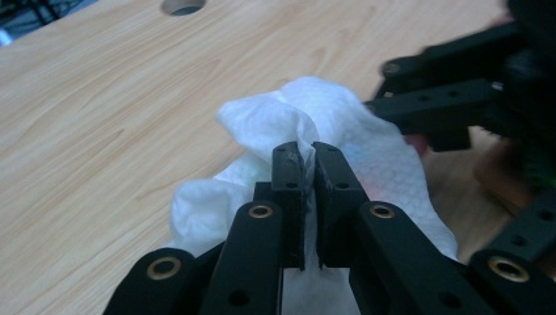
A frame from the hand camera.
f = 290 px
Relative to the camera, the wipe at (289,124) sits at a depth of 10.3 cm.
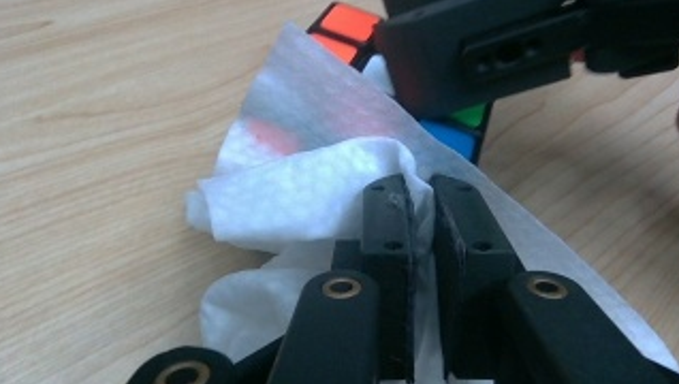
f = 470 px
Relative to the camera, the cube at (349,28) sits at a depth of 12.6 cm.
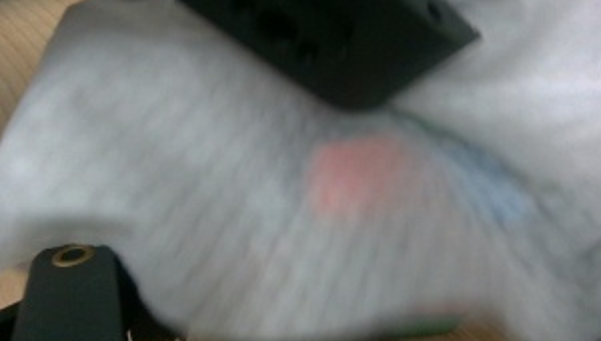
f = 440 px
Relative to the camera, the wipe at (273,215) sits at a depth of 6.6 cm.
